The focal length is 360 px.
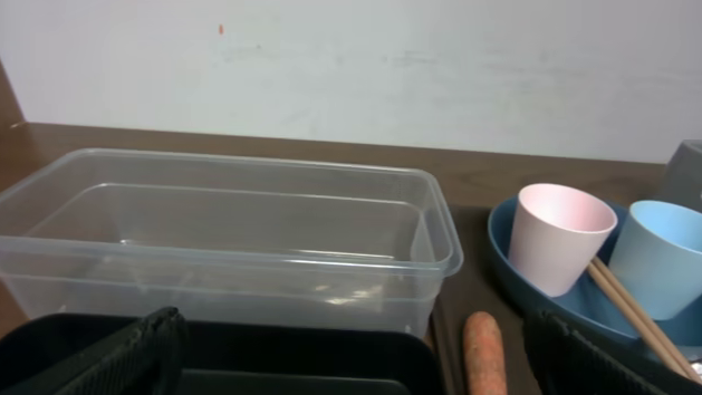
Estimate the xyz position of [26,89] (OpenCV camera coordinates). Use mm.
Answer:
(-520, -173, 581)

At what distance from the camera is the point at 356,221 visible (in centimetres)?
34.7

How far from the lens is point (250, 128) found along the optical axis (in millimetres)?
606

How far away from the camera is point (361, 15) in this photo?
0.51m

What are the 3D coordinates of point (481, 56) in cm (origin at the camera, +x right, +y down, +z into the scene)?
(19.5, -21.1, 53.7)

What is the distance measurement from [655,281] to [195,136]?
61.6 cm

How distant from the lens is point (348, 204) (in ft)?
1.11

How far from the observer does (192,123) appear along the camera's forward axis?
1.978 feet

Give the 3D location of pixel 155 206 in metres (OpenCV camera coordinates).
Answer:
(-0.185, 0.009, 0.344)

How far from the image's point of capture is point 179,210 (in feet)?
1.14

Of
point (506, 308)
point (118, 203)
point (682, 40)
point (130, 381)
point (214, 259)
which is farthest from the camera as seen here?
point (682, 40)

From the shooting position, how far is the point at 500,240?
1.198ft

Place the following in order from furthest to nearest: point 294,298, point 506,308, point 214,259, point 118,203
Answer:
point 118,203 > point 506,308 > point 294,298 > point 214,259

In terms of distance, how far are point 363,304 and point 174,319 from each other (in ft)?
0.52

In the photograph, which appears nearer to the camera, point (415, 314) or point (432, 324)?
point (415, 314)

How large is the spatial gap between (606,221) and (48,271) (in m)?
0.40

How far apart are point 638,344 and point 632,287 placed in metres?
0.08

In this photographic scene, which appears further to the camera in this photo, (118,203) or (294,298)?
(118,203)

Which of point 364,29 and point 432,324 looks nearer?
point 432,324

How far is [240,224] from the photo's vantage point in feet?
1.16

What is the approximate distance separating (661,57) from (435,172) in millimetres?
379

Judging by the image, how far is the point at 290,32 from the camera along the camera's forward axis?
52.6 cm

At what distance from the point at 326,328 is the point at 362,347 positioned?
27 mm
